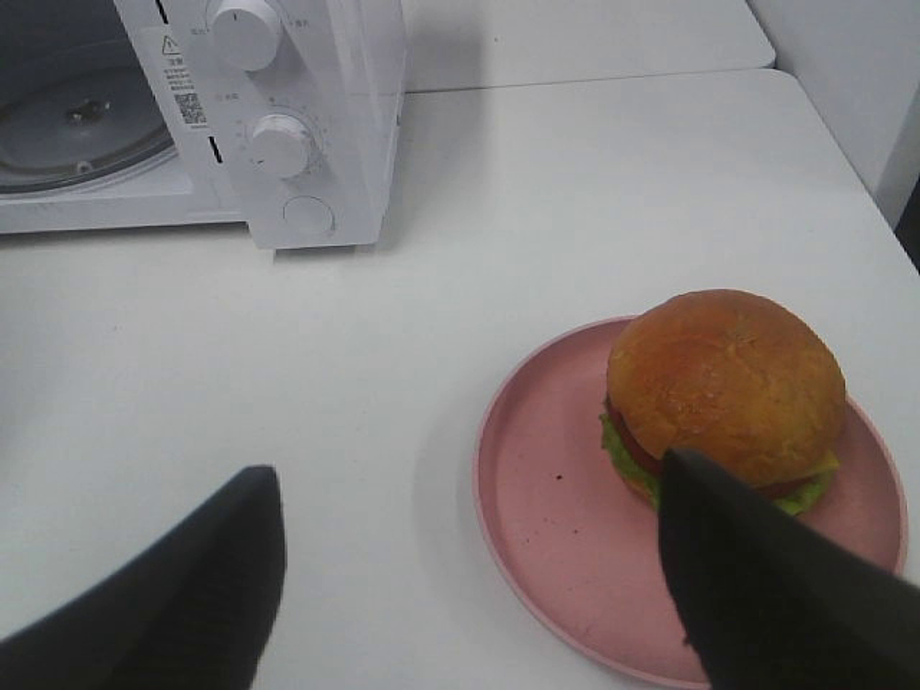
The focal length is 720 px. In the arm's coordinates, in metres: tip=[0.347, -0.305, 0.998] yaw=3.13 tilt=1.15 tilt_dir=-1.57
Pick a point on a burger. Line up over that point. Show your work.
Burger: pixel (720, 374)
Going straight down, the gripper lands: below the image
Error right in the image ≈ 0.116 m
Error up in the image ≈ 0.143 m
Image right, in the arm's axes = (cos(yaw), sin(yaw)) = (cos(3.13), sin(3.13)) = (-1.000, 0.012)
Image up, in the arm's axes = (-sin(yaw), cos(yaw)) = (-0.012, -1.000)
Move = error right * image right + error up * image up = 0.116 * (-1.000, 0.012) + 0.143 * (-0.012, -1.000) = (-0.118, -0.142) m
New position = tip + move = (0.347, -0.305) + (-0.118, -0.142) = (0.229, -0.447) m
Distance to move = sqrt((-0.118)^2 + (-0.142)^2) = 0.185 m
Lined up to begin with (within 0.02 m)? 0.185 >= 0.02, so no
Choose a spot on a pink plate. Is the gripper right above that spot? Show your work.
Pink plate: pixel (569, 535)
Going straight down, the gripper lands: below the image
Error right in the image ≈ 0.059 m
Error up in the image ≈ 0.121 m
Image right, in the arm's axes = (cos(yaw), sin(yaw)) = (cos(3.13), sin(3.13)) = (-1.000, 0.012)
Image up, in the arm's axes = (-sin(yaw), cos(yaw)) = (-0.012, -1.000)
Move = error right * image right + error up * image up = 0.059 * (-1.000, 0.012) + 0.121 * (-0.012, -1.000) = (-0.060, -0.120) m
New position = tip + move = (0.347, -0.305) + (-0.060, -0.120) = (0.287, -0.425) m
Distance to move = sqrt((-0.060)^2 + (-0.120)^2) = 0.134 m
Lined up (within 0.02 m)? 0.134 >= 0.02, so no
